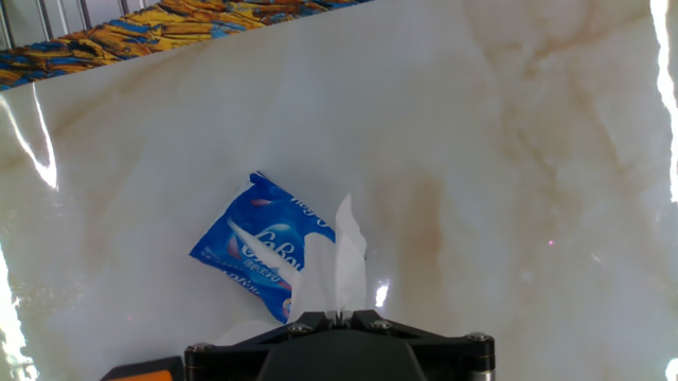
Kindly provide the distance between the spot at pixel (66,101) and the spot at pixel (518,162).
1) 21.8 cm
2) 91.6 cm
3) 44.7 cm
3
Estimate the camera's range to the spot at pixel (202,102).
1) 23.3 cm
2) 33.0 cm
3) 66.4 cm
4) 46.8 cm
4
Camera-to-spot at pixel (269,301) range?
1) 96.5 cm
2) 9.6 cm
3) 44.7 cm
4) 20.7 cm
3
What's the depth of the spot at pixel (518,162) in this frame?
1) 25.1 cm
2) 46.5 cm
2
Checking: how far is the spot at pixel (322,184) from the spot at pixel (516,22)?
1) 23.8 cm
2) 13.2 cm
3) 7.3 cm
1
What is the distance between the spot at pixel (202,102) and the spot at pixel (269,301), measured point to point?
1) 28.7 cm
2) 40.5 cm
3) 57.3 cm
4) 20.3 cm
4
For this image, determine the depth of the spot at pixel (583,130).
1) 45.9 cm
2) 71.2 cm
1
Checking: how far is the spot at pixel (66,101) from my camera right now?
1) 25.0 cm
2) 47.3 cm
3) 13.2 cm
2
